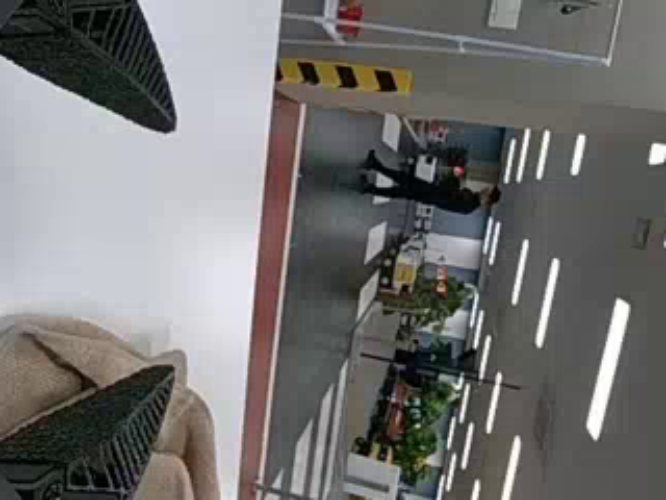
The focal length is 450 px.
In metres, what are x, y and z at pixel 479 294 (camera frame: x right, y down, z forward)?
(3.658, 1.116, 11.050)

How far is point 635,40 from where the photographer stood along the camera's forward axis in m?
1.794

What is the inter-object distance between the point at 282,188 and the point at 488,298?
29.890ft

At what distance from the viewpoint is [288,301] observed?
354.3cm

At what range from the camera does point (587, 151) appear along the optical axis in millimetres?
5501

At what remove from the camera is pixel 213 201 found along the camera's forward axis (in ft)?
1.629

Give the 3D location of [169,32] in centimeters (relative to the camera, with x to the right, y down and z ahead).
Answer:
(-13.4, -18.0, 37.6)

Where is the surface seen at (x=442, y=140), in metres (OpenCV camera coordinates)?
(2.722, -2.715, 11.058)

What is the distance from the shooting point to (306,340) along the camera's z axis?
4.277 m

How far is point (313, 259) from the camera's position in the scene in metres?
4.066

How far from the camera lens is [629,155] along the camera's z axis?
4149mm

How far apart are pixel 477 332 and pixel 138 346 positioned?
1137.9 cm

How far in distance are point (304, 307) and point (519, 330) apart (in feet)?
16.908

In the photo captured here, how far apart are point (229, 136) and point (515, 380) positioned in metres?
7.979

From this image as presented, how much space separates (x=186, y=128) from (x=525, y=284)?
833.5cm

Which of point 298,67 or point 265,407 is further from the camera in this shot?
point 265,407

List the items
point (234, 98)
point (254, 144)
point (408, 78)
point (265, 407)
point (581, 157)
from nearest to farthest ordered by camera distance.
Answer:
point (234, 98)
point (254, 144)
point (408, 78)
point (265, 407)
point (581, 157)

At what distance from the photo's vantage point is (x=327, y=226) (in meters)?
4.373

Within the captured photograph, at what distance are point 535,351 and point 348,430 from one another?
331.3 cm

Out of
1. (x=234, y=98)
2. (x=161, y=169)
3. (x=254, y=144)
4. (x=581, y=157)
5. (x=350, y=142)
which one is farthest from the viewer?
(x=581, y=157)

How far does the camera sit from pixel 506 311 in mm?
9062

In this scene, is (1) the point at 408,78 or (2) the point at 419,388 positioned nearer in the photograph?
(1) the point at 408,78

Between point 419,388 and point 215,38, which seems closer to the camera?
point 215,38
